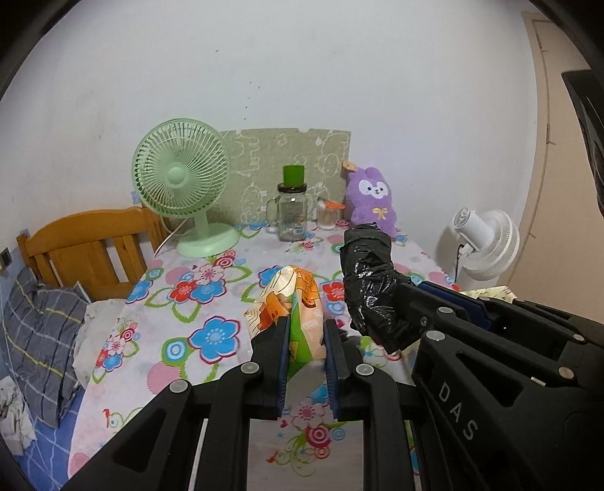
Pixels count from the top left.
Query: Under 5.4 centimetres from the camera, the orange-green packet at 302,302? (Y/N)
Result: N
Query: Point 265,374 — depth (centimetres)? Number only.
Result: 7.4
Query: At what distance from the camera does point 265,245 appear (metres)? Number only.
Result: 0.575
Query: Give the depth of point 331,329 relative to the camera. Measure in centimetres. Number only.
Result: 10.8
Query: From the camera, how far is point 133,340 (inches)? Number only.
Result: 11.6
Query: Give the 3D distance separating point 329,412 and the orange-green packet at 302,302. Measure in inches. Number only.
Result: 7.6
